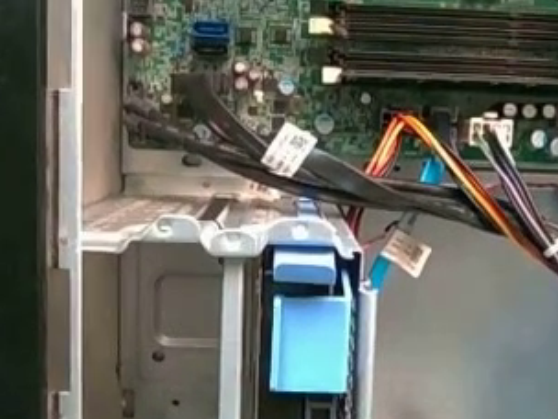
How much is the distance from the surface at (x=219, y=155) to the surface at (x=122, y=361), in cm? Leave out the unit.
Answer: 13.4
How much is the distance from the surface at (x=78, y=381) to the surface at (x=98, y=214), in cm? Leave out the unit.
Answer: 8.2
distance from camera to the surface at (x=122, y=361), in cm? Leave out the unit.
Answer: 35.3
